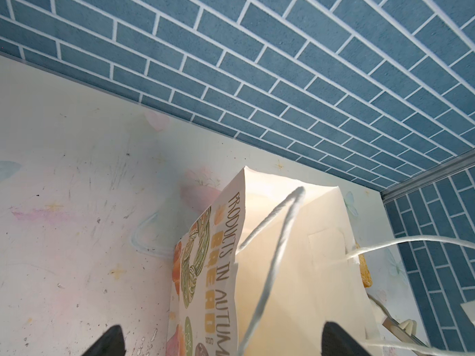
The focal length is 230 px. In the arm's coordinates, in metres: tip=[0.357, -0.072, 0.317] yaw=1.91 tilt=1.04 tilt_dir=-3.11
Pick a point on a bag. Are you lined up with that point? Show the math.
Bag: at (218, 276)
Spot straight below the gripper: (120, 336)
Error right in the image ≈ 0.042 m
Error up in the image ≈ 0.041 m
Image right, in the arm's axes = (cos(yaw), sin(yaw)) = (cos(1.91), sin(1.91)) = (-0.333, 0.943)
Image up, in the arm's axes = (-sin(yaw), cos(yaw)) = (-0.943, -0.333)
Move = error right × image right + error up × image up = 0.042 × (-0.333, 0.943) + 0.041 × (-0.943, -0.333) = (-0.053, 0.026) m
New position = tip + move = (0.357, -0.072) + (-0.053, 0.026) = (0.304, -0.046) m
Length of the move = √((-0.053)² + 0.026²) = 0.059 m
Lined up (within 0.02 m)? 0.059 ≥ 0.02, so no
